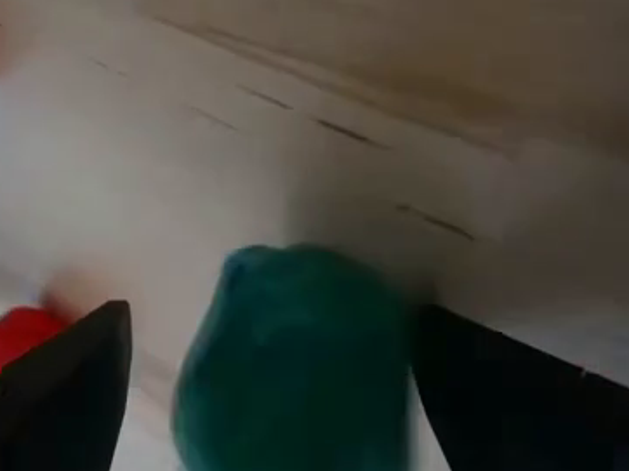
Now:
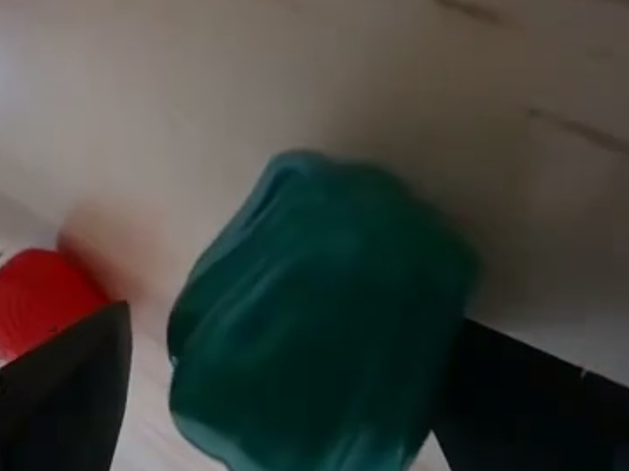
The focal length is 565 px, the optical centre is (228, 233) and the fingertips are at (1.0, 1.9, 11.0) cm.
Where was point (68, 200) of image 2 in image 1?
[48, 263]
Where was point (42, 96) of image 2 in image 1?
[19, 179]
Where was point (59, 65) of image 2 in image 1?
[32, 155]
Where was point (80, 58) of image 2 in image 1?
[49, 151]
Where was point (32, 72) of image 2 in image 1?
[8, 159]
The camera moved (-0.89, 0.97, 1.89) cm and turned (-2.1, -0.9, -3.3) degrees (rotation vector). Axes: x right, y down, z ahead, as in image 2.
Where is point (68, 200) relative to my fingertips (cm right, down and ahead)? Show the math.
Same point in image 1: (48, 263)
Lens distortion: small
With the camera's turn undone = (48, 263) rotated by (2.1, 0.9, 3.3) degrees = (57, 232)
Parallax in y = 232 - 200 = 32 px
Pixels from centre = 232 - 233 = -1 px
Depth = (focal length * move down - pixels from centre * move ahead) / parallax = (565 * 0.97 - (-1) * 1.89) / 32 = (548.05 - (-1.89)) / 32 = 549.94 / 32 = 17.2 cm
Right of the camera = (x - centre x) * depth / focal length = (68 - 228) * 17.2 / 565 = -4.9 cm
Down from the camera = (y - centre y) * depth / focal length = (200 - 233) * 17.2 / 565 = -1.0 cm
From the fingertips = (right, down, depth) - fingertips = (-4.9, -1.0, 17.2) - (1.0, 1.9, 11.0) = (-5.9, -2.9, 6.2) cm
Between the fingers? no
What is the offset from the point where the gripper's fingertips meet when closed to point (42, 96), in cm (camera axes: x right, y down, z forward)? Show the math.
Same point in image 1: (19, 179)
Lens distortion: small
With the camera's turn undone = (19, 179) rotated by (2.1, 0.9, 3.3) degrees = (32, 147)
Parallax in y = 147 - 96 = 51 px
Pixels from centre = 147 - 233 = -86 px
Depth = (focal length * move down - pixels from centre * move ahead) / parallax = (565 * 0.97 - (-86) * 1.89) / 51 = (548.05 - (-162.54)) / 51 = 710.59 / 51 = 13.9 cm
Right of the camera = (x - centre x) * depth / focal length = (42 - 228) * 13.9 / 565 = -4.6 cm
Down from the camera = (y - centre y) * depth / focal length = (96 - 233) * 13.9 / 565 = -3.4 cm
From the fingertips = (right, down, depth) - fingertips = (-4.6, -3.4, 13.9) - (1.0, 1.9, 11.0) = (-5.6, -5.3, 2.9) cm
Between the fingers? no
